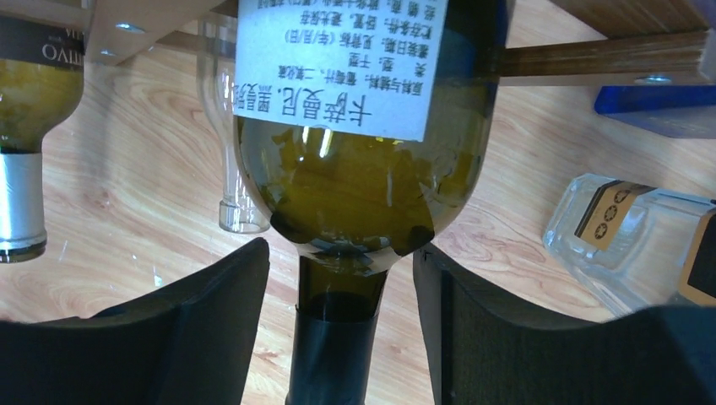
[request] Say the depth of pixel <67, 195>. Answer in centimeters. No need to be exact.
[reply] 31 cm
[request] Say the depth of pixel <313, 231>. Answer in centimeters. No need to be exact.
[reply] 9 cm
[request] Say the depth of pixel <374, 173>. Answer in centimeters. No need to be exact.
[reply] 9 cm
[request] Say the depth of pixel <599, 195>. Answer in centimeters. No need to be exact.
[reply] 21 cm
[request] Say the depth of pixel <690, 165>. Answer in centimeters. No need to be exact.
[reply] 24 cm
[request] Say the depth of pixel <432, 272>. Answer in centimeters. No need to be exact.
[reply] 11 cm
